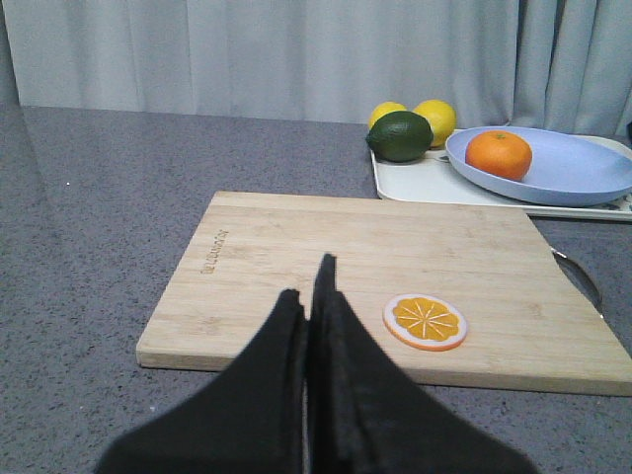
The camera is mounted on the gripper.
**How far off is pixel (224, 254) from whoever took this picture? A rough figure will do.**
16 inches.

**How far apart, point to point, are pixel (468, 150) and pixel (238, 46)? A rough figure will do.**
16 inches.

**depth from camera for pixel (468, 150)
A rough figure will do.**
23 inches.

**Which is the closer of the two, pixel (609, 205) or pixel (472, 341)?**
Pixel (472, 341).

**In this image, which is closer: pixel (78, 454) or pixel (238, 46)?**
Pixel (78, 454).

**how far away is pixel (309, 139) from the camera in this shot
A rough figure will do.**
29 inches.

